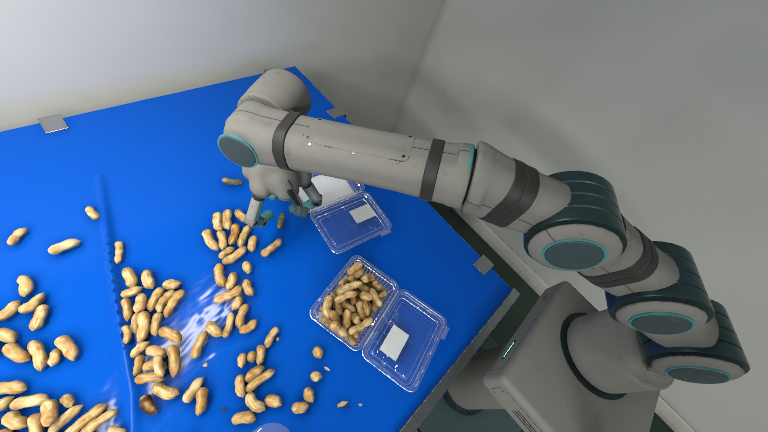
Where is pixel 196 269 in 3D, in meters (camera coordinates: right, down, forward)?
(-0.381, 0.109, 0.616)

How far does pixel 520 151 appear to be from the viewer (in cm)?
150.5

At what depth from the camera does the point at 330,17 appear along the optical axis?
42.15 inches

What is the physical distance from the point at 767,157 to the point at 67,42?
6.309 ft

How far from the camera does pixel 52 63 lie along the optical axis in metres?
0.671

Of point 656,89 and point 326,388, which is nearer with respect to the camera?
point 326,388

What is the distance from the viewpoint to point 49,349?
0.490 metres

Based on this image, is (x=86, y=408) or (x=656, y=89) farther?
(x=656, y=89)

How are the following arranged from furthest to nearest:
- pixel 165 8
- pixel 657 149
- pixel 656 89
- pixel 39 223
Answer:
pixel 657 149 > pixel 656 89 > pixel 165 8 > pixel 39 223

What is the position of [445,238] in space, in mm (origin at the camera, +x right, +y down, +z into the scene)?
(170, 62, 837)

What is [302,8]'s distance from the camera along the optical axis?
97.4 centimetres

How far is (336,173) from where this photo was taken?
371mm

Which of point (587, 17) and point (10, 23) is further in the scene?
point (587, 17)

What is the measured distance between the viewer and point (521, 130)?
145.3cm

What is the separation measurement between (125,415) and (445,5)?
5.795 ft

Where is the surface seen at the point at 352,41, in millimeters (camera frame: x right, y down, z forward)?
(-128, -707, 1226)

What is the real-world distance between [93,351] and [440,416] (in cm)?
99.6

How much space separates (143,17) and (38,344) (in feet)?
2.351

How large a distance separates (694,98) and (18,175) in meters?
1.833

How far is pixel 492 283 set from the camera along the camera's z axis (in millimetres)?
802

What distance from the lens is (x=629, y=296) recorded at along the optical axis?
399 millimetres

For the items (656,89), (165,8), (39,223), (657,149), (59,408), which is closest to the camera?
(59,408)

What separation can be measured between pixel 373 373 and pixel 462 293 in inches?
11.54
